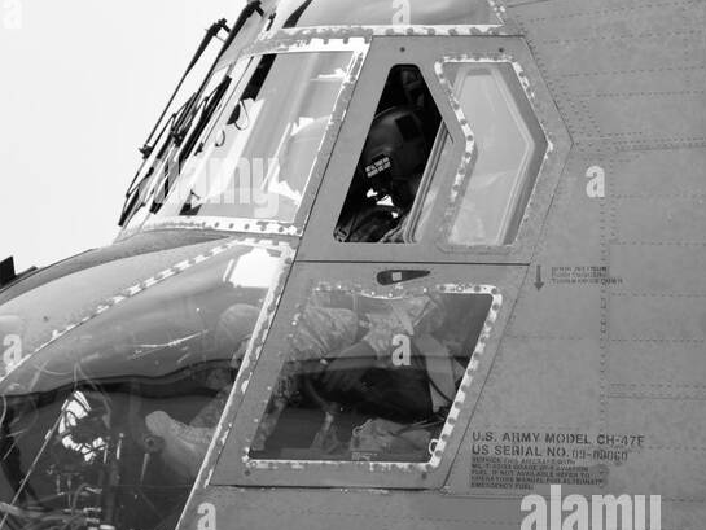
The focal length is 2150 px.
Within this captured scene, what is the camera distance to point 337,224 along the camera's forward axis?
628 centimetres

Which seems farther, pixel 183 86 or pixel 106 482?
pixel 183 86

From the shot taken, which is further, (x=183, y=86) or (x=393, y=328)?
(x=183, y=86)

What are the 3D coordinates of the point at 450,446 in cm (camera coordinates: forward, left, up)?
(608, -27, -51)

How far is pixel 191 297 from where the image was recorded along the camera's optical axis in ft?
20.6

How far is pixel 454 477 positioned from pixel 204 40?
2.40 metres

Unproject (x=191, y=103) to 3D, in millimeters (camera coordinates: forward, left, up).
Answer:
(7357, 555, 556)

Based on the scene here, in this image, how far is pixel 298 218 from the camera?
6307 mm

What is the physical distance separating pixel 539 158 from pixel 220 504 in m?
1.35

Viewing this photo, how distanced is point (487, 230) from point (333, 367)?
59 cm

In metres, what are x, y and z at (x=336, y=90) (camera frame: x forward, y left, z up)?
(6.48, 0.05, 0.53)

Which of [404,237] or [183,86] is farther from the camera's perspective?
[183,86]

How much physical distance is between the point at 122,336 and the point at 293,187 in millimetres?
678

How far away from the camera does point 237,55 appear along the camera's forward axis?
706 cm

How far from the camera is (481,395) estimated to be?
609 centimetres

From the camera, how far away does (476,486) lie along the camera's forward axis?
19.9ft

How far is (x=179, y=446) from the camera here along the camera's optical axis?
613cm

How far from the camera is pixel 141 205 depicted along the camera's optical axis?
23.6ft

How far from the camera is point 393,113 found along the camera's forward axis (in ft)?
21.1

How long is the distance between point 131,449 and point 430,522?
880 millimetres

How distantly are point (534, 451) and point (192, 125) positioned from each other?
174 centimetres
